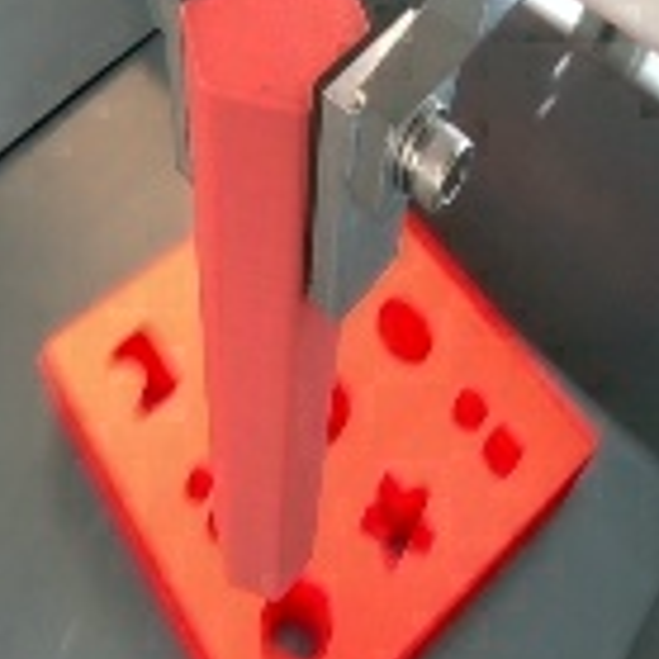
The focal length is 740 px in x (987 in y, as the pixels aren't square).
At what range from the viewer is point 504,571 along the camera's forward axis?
45.0 centimetres

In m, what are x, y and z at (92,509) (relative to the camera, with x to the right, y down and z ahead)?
(-0.145, 0.083, 0.437)

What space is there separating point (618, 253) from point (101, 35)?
16.39 inches

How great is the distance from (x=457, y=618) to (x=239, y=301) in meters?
0.327

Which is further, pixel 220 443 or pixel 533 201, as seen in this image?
pixel 533 201

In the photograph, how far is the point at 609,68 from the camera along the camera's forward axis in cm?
41.8

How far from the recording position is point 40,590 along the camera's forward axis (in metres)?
0.412

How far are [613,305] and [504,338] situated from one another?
0.225 ft

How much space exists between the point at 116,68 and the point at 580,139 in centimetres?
37.4

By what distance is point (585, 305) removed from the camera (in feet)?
1.582

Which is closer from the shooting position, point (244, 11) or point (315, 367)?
point (244, 11)

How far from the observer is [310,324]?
154 mm

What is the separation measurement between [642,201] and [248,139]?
0.366 m

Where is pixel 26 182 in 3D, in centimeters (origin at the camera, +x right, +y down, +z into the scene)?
(-23.3, -8.5, 54.8)

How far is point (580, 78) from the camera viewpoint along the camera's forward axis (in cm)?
43.0

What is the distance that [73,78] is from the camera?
0.588 m

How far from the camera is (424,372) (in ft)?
1.458

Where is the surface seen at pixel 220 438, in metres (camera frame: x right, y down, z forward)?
(-0.027, 0.020, 0.179)

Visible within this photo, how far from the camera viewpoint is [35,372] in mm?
476

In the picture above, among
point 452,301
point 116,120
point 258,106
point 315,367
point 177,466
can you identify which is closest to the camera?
point 258,106

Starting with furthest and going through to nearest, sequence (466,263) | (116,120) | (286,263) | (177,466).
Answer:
(116,120) → (466,263) → (177,466) → (286,263)

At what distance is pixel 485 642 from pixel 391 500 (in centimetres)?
8.3

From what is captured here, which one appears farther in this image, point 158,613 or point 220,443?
point 158,613
